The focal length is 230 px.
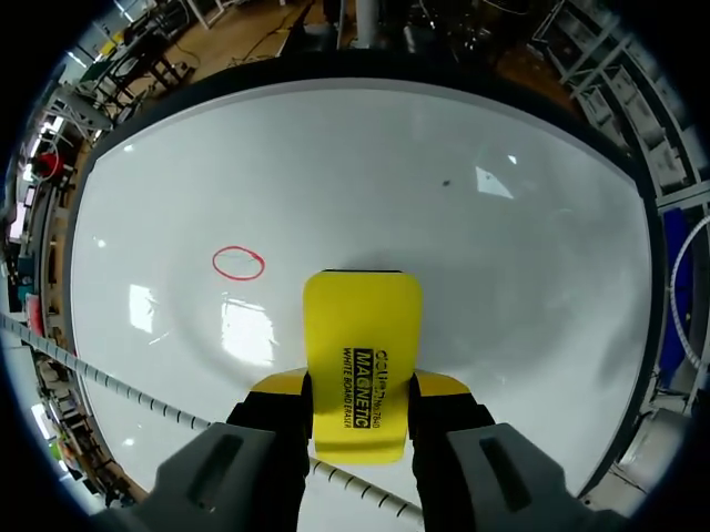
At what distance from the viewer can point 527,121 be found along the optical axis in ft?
0.446

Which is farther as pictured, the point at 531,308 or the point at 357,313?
the point at 531,308

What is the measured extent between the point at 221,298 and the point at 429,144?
17.3 cm

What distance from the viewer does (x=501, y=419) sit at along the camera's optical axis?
12.5 centimetres

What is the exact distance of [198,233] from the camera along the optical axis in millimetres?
137

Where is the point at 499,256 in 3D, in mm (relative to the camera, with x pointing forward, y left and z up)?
(131, -89, 10)

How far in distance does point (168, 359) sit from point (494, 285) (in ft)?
0.820

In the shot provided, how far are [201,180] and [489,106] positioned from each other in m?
0.240

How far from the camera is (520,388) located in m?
0.126

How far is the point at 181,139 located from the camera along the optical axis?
14.3 centimetres

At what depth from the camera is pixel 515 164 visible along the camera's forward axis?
5.28 inches

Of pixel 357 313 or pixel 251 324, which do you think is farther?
pixel 251 324

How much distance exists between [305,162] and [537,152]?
0.185m

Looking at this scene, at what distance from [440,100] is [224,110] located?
183mm

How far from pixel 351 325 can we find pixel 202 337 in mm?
118

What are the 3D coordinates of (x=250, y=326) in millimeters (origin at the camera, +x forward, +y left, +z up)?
(133, 70, -35)

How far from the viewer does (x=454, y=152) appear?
5.34 inches

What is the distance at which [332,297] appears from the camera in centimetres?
9.2

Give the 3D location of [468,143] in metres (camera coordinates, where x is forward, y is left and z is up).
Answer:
(0.136, -0.077, 0.091)

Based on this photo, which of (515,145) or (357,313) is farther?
(515,145)

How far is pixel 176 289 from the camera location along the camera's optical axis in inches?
5.32
